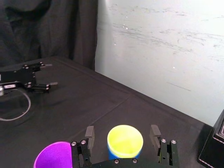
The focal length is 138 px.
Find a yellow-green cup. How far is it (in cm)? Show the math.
Position in the image: (125, 139)
Opposite edges: (107, 142), (143, 140)
Size in pixels = √((143 − 107)² + (142 − 140)²) = 36 px
Real size ≈ 6.5 cm
Depth = focal length × real size ÷ size in pixels = 138 × 6.5 ÷ 36 = 24.9 cm
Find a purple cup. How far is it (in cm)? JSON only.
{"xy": [52, 156], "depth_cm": 24.8}
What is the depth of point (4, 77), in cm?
34.0
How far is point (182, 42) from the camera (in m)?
0.617
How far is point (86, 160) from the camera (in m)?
0.136
